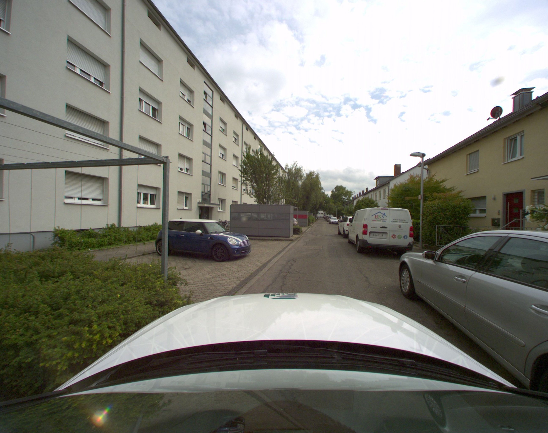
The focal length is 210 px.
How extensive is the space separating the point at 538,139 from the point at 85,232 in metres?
19.4

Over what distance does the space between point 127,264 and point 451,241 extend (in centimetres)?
457

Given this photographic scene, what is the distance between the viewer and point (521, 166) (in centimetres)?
907

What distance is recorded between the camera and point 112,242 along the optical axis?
360 inches

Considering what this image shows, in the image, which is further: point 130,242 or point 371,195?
point 371,195

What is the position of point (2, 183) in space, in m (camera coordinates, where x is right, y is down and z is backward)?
(-9.40, -1.08, -6.99)

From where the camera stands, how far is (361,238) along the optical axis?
801 centimetres

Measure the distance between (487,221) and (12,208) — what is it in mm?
20775

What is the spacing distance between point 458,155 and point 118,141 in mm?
17812

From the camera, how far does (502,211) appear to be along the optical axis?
1002 cm

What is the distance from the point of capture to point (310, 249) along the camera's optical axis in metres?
9.35

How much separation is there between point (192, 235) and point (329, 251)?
5.59 meters

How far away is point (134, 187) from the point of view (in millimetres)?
11673

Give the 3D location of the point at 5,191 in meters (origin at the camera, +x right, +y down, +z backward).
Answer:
(-9.33, -0.82, -7.02)

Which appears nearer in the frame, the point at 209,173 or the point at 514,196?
the point at 514,196

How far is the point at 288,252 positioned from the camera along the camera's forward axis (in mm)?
8653

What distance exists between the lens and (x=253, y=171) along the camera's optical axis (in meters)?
19.3

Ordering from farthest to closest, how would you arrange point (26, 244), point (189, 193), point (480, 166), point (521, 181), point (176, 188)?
point (189, 193), point (176, 188), point (480, 166), point (521, 181), point (26, 244)

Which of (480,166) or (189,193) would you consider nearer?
(480,166)

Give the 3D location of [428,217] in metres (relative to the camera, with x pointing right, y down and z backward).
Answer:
(6.65, 0.12, -9.06)

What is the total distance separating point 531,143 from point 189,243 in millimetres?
14546

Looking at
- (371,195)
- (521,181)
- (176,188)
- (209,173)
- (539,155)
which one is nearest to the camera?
(539,155)

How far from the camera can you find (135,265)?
3.16 metres
